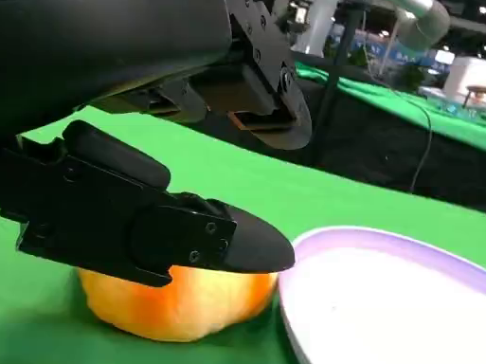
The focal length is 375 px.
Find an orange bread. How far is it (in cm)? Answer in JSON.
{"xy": [179, 300], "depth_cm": 15.1}
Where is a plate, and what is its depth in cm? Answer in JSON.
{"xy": [423, 256], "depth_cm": 27.4}
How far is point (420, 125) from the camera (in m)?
0.77
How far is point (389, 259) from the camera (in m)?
0.27
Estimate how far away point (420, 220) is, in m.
0.40
